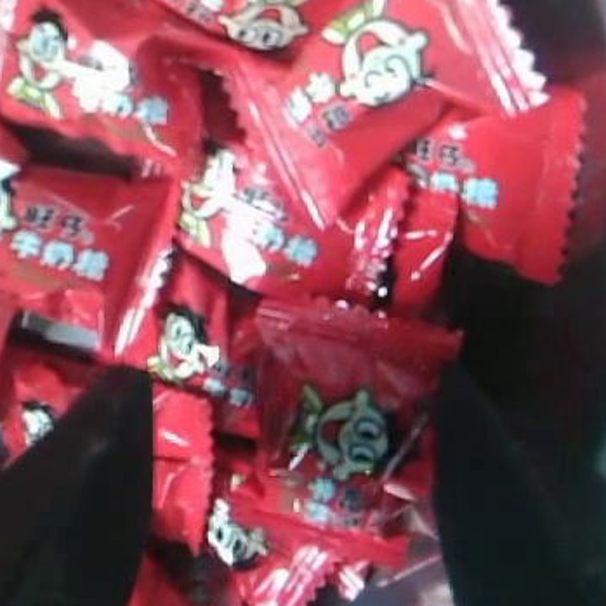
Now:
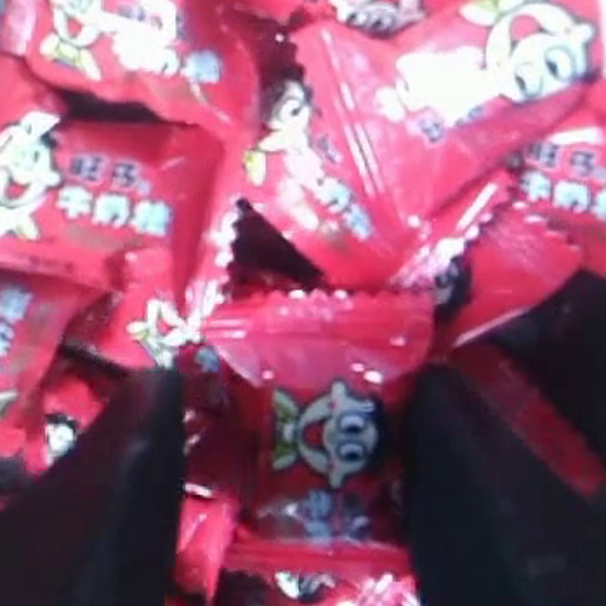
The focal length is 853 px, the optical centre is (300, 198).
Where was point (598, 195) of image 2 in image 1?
[465, 183]
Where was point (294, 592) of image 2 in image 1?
[229, 559]
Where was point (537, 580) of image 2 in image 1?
on the gripper
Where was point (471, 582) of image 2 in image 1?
on the gripper
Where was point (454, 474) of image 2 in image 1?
on the gripper
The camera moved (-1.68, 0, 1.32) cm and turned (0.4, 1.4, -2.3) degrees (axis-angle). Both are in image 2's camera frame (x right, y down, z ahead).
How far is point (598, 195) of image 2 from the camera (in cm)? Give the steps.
Same point in image 1: (465, 183)
Lens distortion: small
Without the rotation = (465, 183) rotated by (-0.4, -1.4, 2.3) degrees = (444, 195)
Parallax in x = 444 − 598 = -154 px
Pixels from centre = 444 − 300 = 144 px
Depth = (focal length × move right − pixels from centre × move ahead) ÷ parallax = (853 × (-1.68) − 144 × 1.32) ÷ (-154) = (-1433.04 − 190.08) ÷ (-154) = -1623.12 ÷ (-154) = 10.5 cm
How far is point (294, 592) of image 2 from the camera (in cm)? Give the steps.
Same point in image 1: (229, 559)
Lens distortion: small
Without the rotation = (229, 559) rotated by (-0.4, -1.4, 2.3) degrees = (193, 563)
Parallax in x = 193 − 294 = -101 px
Pixels from centre = 193 − 300 = -107 px
Depth = (focal length × move right − pixels from centre × move ahead) ÷ parallax = (853 × (-1.68) − (-107) × 1.32) ÷ (-101) = (-1433.04 − (-141.24)) ÷ (-101) = -1291.8 ÷ (-101) = 12.8 cm
